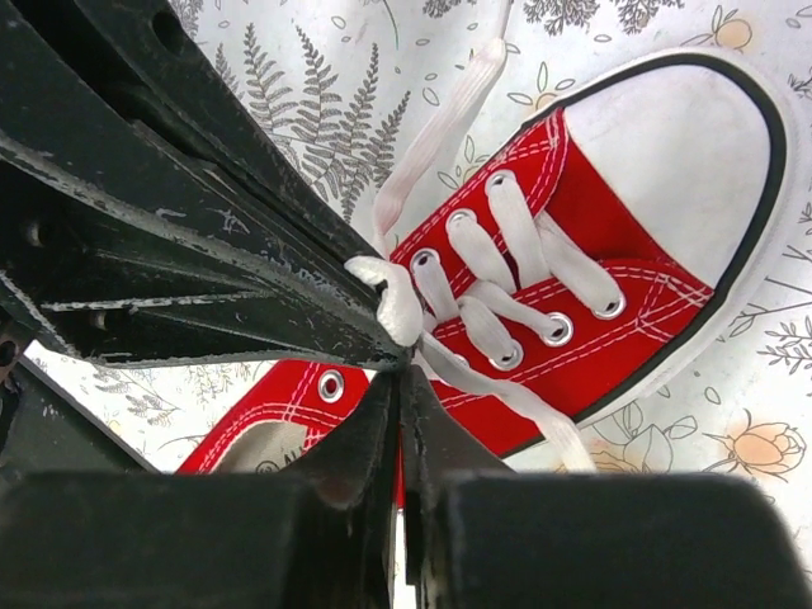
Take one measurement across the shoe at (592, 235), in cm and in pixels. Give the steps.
Actual size ≈ 12.9 cm
Endpoints: (437, 114), (719, 335)
Apparent size = √((719 - 437)² + (335 - 114)²) = 358 px
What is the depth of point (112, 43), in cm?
9.1
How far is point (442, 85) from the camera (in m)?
0.221
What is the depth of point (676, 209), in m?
0.146
